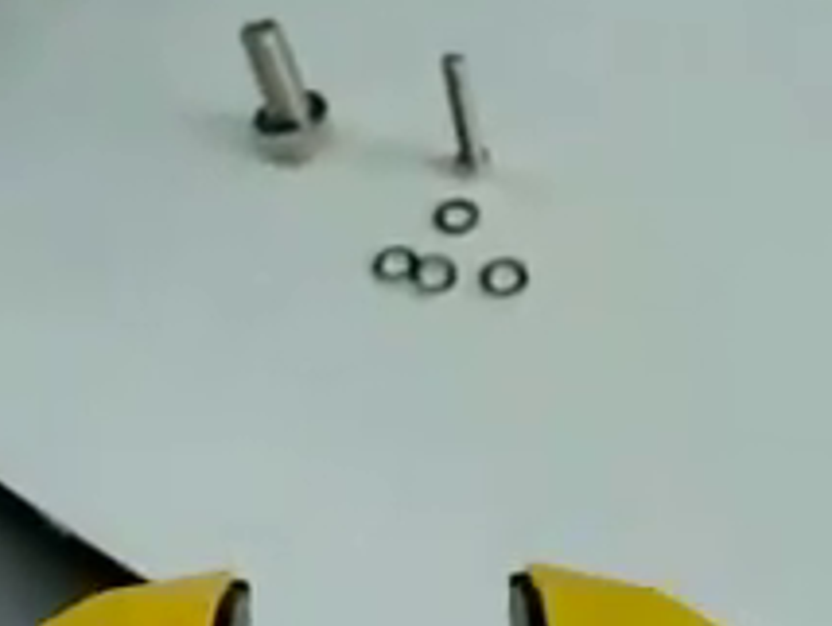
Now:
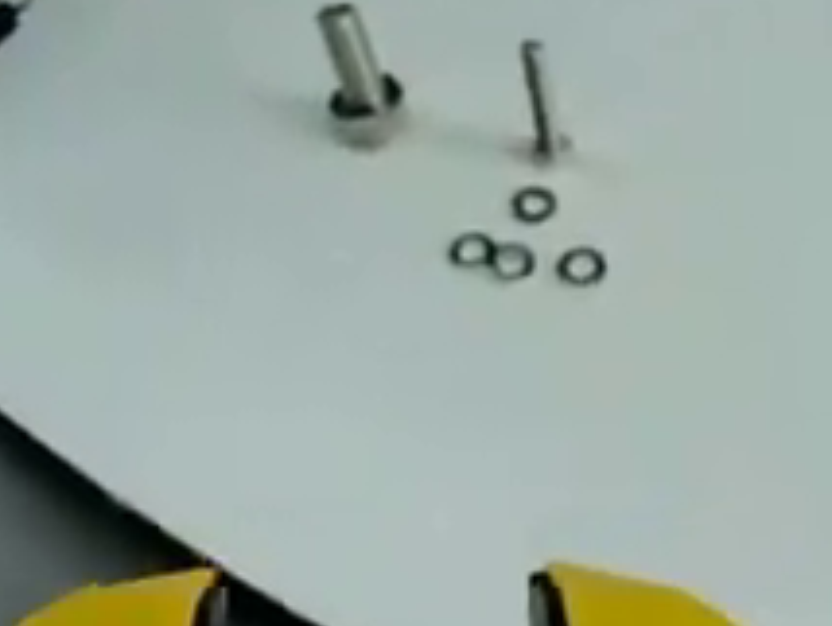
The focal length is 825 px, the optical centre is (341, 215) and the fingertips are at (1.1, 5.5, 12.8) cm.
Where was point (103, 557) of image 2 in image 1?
[44, 582]
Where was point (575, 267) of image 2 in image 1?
[497, 278]
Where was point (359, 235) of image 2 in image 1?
[285, 254]
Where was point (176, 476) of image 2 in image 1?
[113, 501]
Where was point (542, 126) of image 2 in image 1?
[463, 138]
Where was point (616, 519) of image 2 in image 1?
[549, 531]
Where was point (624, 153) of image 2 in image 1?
[546, 166]
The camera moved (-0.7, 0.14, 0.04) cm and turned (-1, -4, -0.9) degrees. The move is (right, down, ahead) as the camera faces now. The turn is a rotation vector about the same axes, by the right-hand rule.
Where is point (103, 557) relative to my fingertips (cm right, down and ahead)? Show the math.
In image 1: (44, 582)
Lens distortion: too large to triangulate
Estimated depth ~ 29.4 cm
Right of the camera ~ -9.4 cm
Down from the camera ~ 13.5 cm
From the fingertips = (right, down, depth) - fingertips = (-9.4, 13.5, 29.4) - (1.1, 5.5, 12.8) = (-10.5, 8.0, 16.6) cm
Between the fingers? no
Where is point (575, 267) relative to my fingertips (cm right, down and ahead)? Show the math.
In image 1: (497, 278)
Lens distortion: too large to triangulate
Estimated depth ~ 30.8 cm
Right of the camera ~ 9.0 cm
Down from the camera ~ 2.0 cm
From the fingertips = (right, down, depth) - fingertips = (9.0, 2.0, 30.8) - (1.1, 5.5, 12.8) = (7.9, -3.5, 18.0) cm
Between the fingers? no
